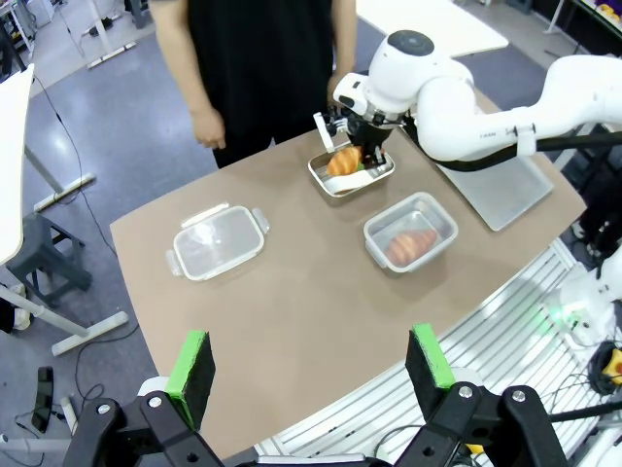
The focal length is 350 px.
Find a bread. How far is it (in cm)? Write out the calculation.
Pixel: (411, 243)
Edges: (403, 232), (419, 257)
Apparent size = √((419 - 403)² + (257 - 232)²) = 30 px
True size ≈ 6.3 cm
Depth = focal length × true size / apparent size = 350 × 6.3 / 30 = 73.5 cm
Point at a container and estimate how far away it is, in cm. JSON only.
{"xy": [418, 216], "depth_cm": 78.8}
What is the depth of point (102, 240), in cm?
175.2
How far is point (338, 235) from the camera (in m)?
0.768
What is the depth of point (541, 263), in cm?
89.0
